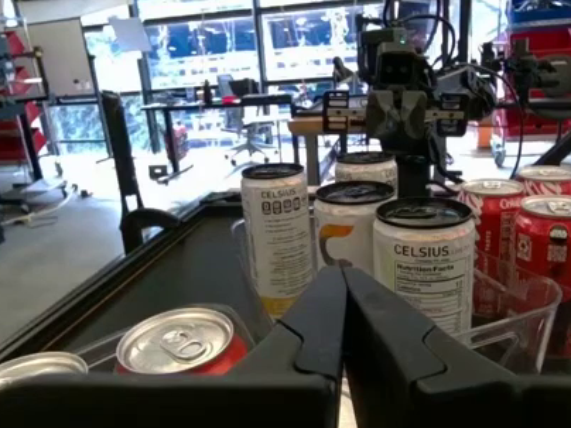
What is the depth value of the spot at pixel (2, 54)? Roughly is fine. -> The spot at pixel (2, 54) sits 3.5 m from the camera.
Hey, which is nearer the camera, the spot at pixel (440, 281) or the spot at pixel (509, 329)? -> Between the spot at pixel (440, 281) and the spot at pixel (509, 329), the one more in the foreground is the spot at pixel (440, 281).
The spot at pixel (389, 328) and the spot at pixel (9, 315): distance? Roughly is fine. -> The vector from the spot at pixel (389, 328) to the spot at pixel (9, 315) has a length of 2.7 m.
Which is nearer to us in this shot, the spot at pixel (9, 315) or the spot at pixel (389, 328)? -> Between the spot at pixel (9, 315) and the spot at pixel (389, 328), the one more in the foreground is the spot at pixel (389, 328).
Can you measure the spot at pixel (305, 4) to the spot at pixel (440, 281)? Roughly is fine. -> In the real scene, the spot at pixel (305, 4) and the spot at pixel (440, 281) are separated by 4.2 m, point to point.
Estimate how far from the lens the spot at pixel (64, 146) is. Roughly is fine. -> The camera sees the spot at pixel (64, 146) at a depth of 4.3 m.
